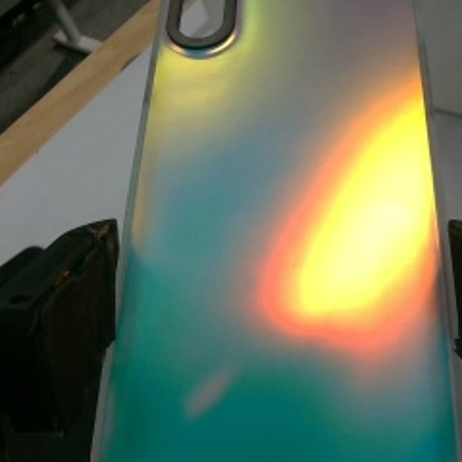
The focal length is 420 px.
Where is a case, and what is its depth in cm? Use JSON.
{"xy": [285, 251], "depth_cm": 8.6}
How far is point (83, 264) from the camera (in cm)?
7.7
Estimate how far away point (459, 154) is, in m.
0.276
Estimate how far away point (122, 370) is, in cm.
8.1
